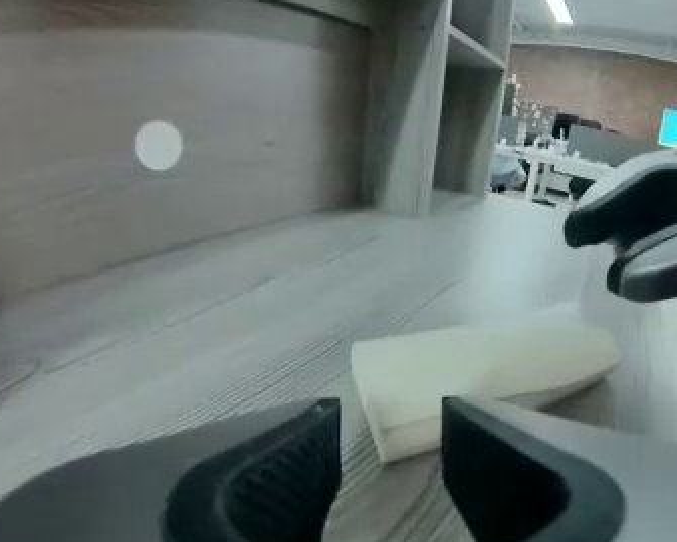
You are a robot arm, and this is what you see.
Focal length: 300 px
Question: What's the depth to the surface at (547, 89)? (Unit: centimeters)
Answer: 323.0

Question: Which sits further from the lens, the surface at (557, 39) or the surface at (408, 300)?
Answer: surface at (557, 39)

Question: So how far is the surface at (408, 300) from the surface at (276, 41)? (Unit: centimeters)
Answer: 33.6

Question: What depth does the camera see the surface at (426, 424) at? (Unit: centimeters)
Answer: 12.7

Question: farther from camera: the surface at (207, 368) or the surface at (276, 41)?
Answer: surface at (276, 41)

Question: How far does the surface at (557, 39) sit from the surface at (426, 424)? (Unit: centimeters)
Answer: 520.7

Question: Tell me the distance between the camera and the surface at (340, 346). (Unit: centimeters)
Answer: 20.3

